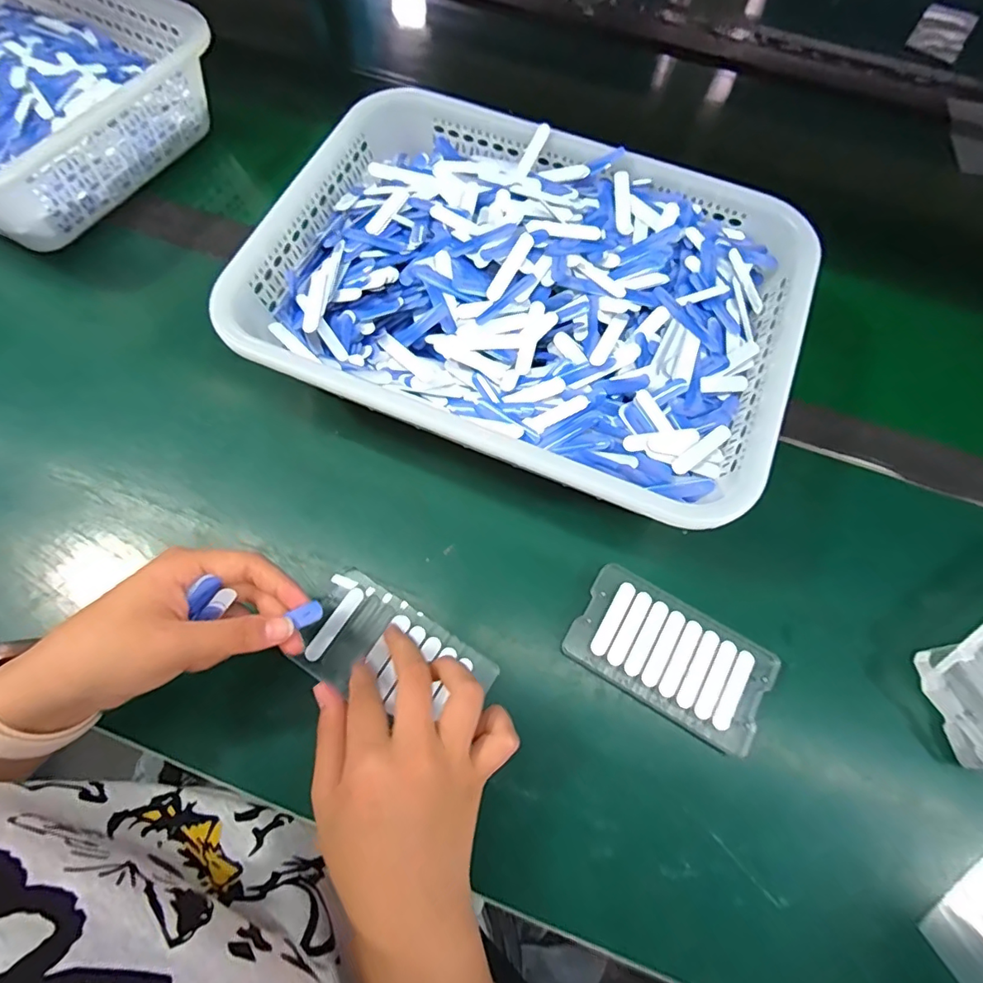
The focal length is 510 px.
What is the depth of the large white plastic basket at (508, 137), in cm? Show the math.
Opposite edges: (216, 277), (773, 462)
True size ≈ 43.7 cm
Apparent size = √((773 - 216)² + (462 - 277)²) = 587 px
Distance = focal length · true size / apparent size = 510 · 43.7 / 587 = 38.0 cm
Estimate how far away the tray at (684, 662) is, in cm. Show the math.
Opposite edges: (573, 623), (756, 728)
True size ≈ 13.6 cm
Apparent size = √((756 - 573)² + (728 - 623)²) = 211 px
Distance = focal length · true size / apparent size = 510 · 13.6 / 211 = 32.9 cm
